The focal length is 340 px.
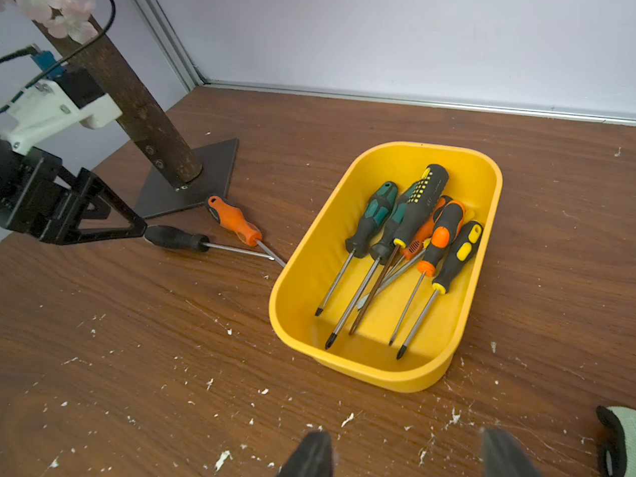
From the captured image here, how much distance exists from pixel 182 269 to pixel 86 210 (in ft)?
0.430

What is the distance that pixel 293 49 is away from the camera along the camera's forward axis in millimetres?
655

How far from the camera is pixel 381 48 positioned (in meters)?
0.553

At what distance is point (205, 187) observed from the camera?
582 mm

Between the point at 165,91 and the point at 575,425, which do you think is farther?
the point at 165,91

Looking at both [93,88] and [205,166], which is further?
[205,166]

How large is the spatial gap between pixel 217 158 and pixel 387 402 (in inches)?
19.18

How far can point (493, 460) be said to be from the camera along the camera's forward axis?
72 mm

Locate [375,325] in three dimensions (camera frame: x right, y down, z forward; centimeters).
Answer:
(5.9, 8.1, 32.7)

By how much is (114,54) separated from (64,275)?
0.286m

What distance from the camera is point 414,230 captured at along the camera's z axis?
0.341 m

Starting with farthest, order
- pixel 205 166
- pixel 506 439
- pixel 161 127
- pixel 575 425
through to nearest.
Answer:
pixel 205 166 → pixel 161 127 → pixel 575 425 → pixel 506 439

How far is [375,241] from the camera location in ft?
1.259

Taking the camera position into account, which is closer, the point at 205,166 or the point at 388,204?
the point at 388,204

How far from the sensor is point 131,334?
43.8 cm

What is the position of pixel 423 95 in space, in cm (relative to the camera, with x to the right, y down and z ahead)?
(18.2, -22.7, 56.1)

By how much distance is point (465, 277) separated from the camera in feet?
1.055

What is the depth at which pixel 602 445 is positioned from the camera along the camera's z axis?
19.9cm

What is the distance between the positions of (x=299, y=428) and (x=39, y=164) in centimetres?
30.2

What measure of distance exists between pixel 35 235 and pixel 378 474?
35.3cm

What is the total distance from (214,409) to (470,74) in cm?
53.0

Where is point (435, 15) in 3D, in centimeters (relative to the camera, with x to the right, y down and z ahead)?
(17.0, -29.6, 47.3)

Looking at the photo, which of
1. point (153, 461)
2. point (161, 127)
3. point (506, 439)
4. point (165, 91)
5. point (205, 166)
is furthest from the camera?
point (165, 91)
